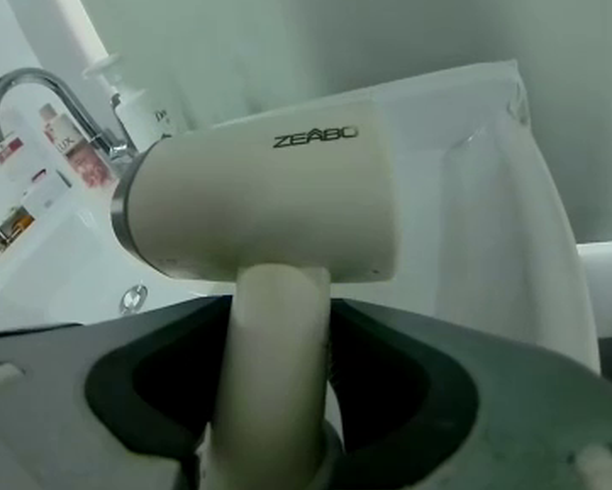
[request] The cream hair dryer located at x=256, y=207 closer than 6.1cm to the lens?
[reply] No.
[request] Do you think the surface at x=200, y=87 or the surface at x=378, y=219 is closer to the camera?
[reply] The surface at x=378, y=219.
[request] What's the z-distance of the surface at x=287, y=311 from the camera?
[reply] 8.7cm.
